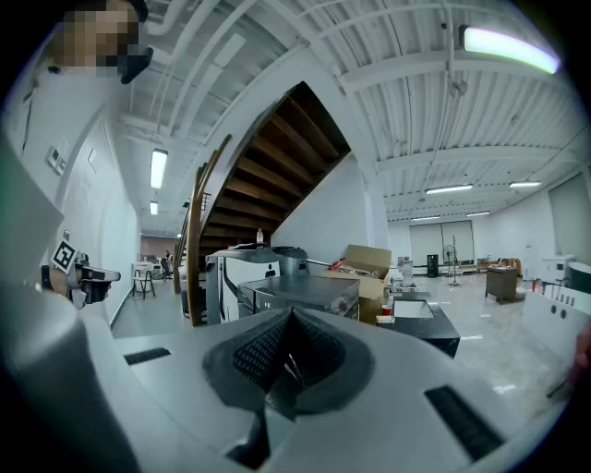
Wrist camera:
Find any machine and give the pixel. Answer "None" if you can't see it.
(301, 292)
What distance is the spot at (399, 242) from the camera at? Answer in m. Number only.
4.15
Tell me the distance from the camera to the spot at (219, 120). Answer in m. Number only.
1.01
